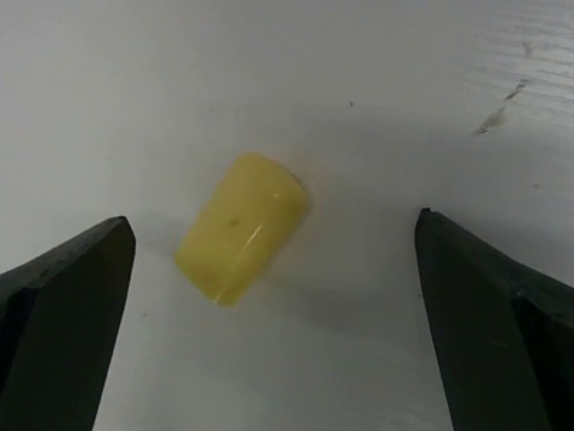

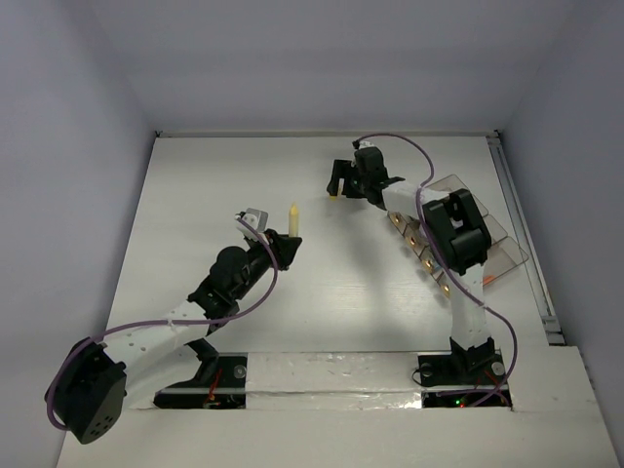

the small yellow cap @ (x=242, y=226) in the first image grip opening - 25 mm
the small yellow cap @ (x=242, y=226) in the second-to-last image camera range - 155 mm
